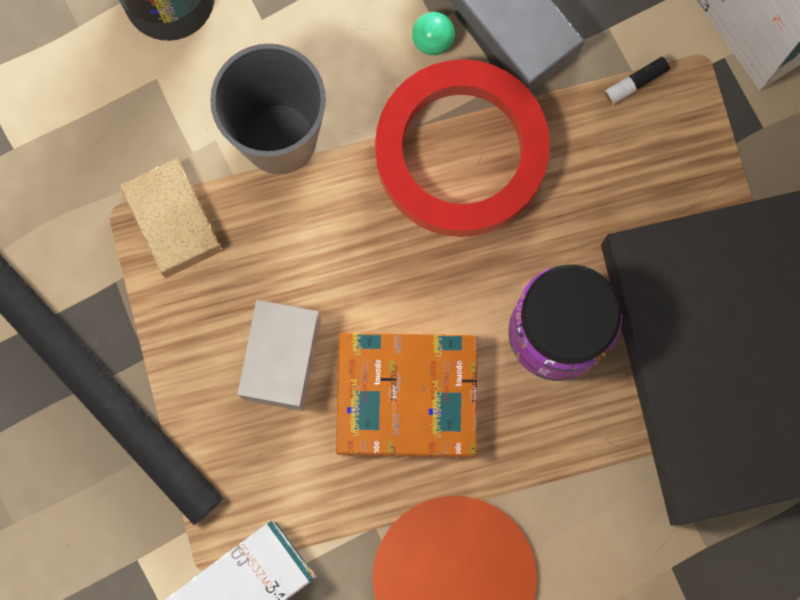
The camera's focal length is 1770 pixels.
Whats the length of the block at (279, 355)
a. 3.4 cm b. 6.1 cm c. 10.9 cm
b
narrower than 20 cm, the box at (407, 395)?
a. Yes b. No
a
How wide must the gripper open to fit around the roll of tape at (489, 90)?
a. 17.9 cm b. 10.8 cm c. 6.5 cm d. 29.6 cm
b
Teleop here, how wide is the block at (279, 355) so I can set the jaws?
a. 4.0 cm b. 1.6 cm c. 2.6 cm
a
